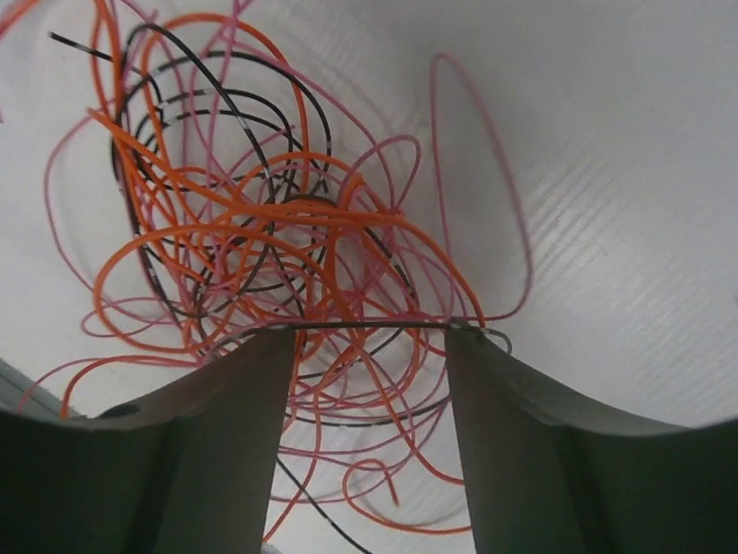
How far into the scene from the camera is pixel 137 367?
0.668ft

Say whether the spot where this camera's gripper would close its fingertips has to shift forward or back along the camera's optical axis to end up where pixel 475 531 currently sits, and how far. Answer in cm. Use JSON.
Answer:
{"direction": "back", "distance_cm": 3.9}

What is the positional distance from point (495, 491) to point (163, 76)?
16.5cm

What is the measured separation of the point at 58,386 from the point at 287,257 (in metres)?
0.146

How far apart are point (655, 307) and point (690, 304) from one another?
11 millimetres

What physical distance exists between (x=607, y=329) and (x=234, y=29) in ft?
0.539

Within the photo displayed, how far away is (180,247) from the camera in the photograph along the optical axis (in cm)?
16.9

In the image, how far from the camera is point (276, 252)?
0.159m

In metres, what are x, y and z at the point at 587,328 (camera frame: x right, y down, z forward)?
(0.078, 0.016, 0.161)

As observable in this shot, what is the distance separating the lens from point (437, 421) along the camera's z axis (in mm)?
185

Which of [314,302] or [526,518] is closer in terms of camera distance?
[526,518]

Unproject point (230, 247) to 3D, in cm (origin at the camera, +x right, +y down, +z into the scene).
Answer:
(-5.0, -1.3, 15.9)

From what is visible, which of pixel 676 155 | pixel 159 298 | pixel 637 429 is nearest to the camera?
pixel 637 429

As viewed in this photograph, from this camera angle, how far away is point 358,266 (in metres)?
0.165

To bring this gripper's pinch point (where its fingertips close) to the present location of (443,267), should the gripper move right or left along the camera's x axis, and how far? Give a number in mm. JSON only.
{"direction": "right", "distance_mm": 28}

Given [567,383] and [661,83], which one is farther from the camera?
[567,383]

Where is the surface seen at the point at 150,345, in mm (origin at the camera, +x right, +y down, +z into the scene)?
(-95, 27, 194)

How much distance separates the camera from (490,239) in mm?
156

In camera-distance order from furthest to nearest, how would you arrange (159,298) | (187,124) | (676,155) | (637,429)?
(159,298) > (187,124) > (676,155) > (637,429)

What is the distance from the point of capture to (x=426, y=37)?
139 millimetres

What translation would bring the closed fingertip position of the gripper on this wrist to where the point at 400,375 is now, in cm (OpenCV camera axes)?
(1.4, 1.9, 3.1)

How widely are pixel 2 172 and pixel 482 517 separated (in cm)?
21.6

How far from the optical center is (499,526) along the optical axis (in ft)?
0.296

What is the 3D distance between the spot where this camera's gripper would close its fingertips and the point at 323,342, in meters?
0.031

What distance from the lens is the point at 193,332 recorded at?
7.41 inches

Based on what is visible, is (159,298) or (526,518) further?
(159,298)

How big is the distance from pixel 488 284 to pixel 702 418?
0.095 meters
